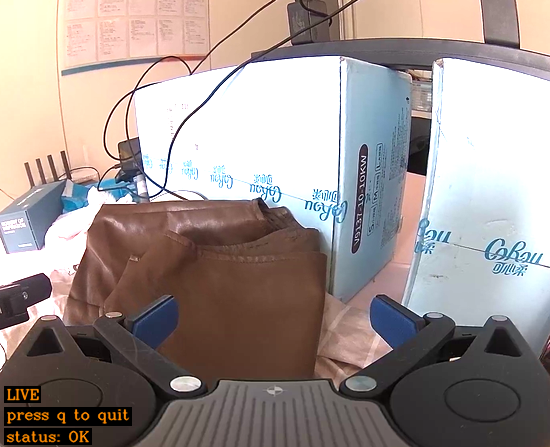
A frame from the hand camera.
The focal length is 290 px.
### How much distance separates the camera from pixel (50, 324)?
approximately 6.9 cm

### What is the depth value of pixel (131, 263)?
approximately 24.3 cm

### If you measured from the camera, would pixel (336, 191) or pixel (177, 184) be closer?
pixel (336, 191)

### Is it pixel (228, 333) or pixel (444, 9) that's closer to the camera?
pixel (228, 333)

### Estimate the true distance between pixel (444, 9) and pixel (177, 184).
approximately 405.4 cm

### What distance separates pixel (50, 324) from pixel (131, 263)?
approximately 18.5 cm

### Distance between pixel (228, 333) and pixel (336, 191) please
approximately 14.8 cm

